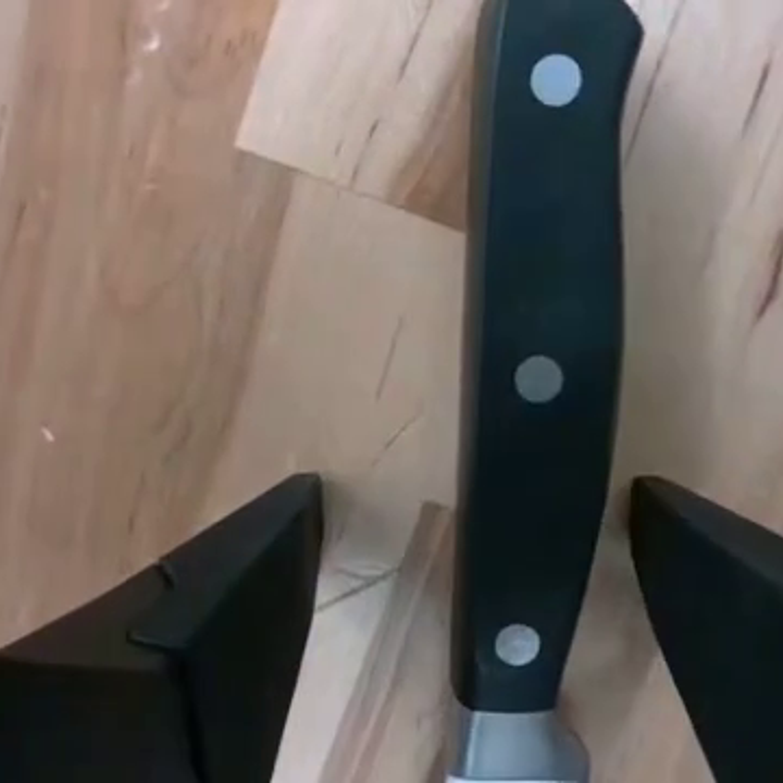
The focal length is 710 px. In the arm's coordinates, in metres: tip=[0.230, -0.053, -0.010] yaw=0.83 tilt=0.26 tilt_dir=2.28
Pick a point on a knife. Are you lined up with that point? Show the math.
Knife: pixel (557, 44)
Spot straight below the gripper: (474, 521)
Error right in the image ≈ 0.005 m
Error up in the image ≈ 0.059 m
Image right, in the arm's axes = (cos(yaw), sin(yaw)) = (cos(0.83), sin(0.83)) = (0.675, 0.738)
Image up, in the arm's axes = (-sin(yaw), cos(yaw)) = (-0.738, 0.675)
Move = error right × image right + error up × image up = 0.005 × (0.675, 0.738) + 0.059 × (-0.738, 0.675) = (-0.040, 0.044) m
New position = tip + move = (0.230, -0.053) + (-0.040, 0.044) = (0.190, -0.009) m
Length of the move = √((-0.040)² + 0.044²) = 0.059 m
Lined up (within 0.02 m)? 0.059 ≥ 0.02, so no
